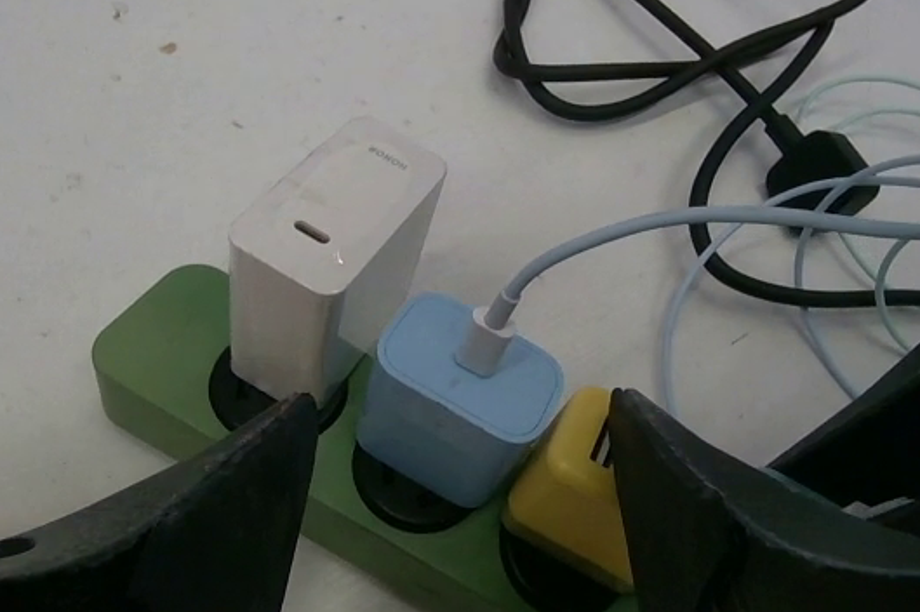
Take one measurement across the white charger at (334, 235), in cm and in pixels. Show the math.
True span ≈ 7.6 cm
Endpoints: (247, 381), (396, 132)
Apparent span = √((396 − 247)² + (381 − 132)²) = 290 px
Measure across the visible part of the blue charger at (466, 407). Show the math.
True span ≈ 3.8 cm
Endpoints: (378, 356), (531, 445)
Apparent span = √((531 − 378)² + (445 − 356)²) = 177 px
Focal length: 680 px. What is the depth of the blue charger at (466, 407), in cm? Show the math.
Distance from the camera = focal length × true span / apparent span = 680 × 3.8 / 177 = 14.6 cm
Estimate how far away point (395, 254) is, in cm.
16.4
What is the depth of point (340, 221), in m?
0.152
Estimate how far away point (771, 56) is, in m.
0.344
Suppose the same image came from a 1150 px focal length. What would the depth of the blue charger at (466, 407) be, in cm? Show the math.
Distance from the camera = focal length × true span / apparent span = 1150 × 3.8 / 177 = 24.7 cm
